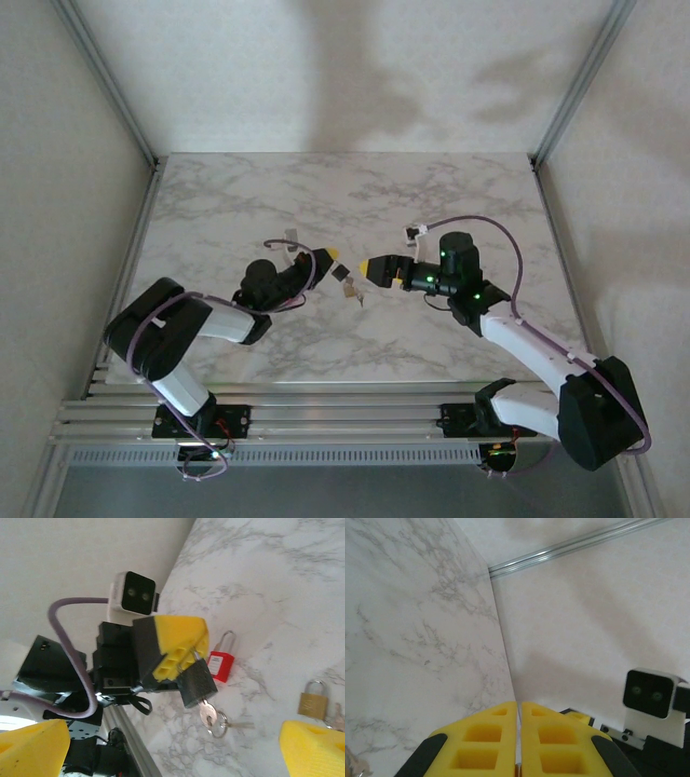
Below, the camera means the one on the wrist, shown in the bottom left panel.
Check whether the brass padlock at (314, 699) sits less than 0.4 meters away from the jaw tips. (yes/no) yes
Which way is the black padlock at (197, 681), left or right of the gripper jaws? right
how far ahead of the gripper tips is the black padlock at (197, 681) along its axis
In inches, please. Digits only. 2.6
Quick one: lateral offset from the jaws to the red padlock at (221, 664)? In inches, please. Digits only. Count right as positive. 2.9
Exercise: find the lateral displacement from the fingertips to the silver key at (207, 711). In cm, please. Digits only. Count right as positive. 2.5
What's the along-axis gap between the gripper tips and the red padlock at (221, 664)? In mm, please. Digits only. 224
